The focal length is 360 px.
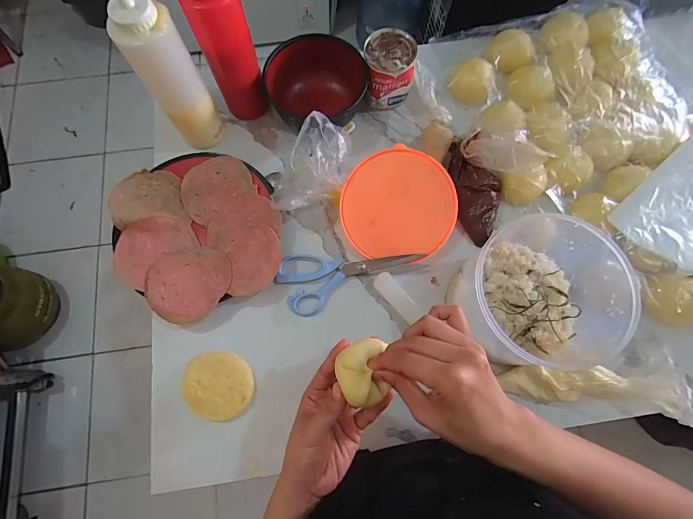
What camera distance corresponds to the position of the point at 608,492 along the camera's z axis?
261 mm

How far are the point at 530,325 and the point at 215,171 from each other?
456mm

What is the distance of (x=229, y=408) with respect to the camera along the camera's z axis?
16.85 inches

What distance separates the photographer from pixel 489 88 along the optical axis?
20.51 inches

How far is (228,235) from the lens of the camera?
1.609 ft

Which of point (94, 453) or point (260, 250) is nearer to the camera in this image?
point (260, 250)

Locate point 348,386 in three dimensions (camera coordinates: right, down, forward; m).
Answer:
(0.002, 0.099, 0.277)

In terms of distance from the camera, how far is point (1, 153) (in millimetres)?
1504

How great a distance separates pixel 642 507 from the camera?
260 mm

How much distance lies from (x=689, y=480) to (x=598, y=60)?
1.48 m

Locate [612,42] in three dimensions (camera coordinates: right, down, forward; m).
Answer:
(0.401, -0.328, 0.536)

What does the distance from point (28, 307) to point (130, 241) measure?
103.3 cm

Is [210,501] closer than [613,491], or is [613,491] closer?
[613,491]

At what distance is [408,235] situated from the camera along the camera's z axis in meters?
0.48

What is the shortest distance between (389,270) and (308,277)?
10.9cm

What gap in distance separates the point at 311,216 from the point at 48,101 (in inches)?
69.23

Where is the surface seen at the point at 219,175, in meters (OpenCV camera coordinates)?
(-0.180, -0.118, 0.502)

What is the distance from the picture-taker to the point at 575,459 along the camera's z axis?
10.50 inches

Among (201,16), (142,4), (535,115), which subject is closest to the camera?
(142,4)

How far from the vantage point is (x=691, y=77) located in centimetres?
51.3

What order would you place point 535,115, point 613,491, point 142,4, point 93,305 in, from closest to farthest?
point 613,491, point 142,4, point 535,115, point 93,305

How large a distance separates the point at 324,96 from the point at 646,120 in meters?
0.46
